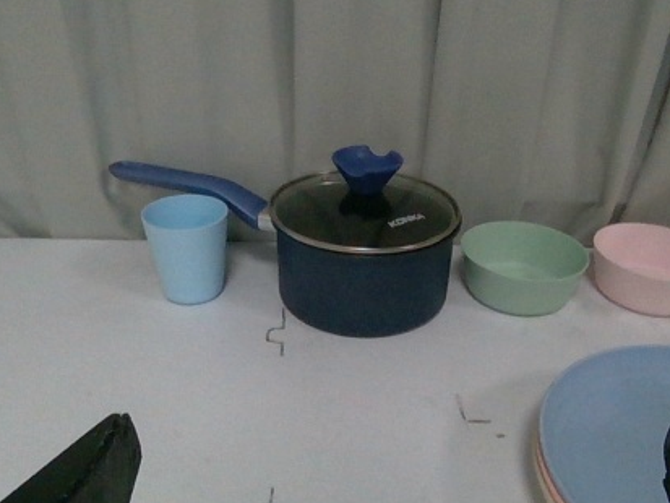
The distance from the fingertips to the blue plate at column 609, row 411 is forty-one centimetres.
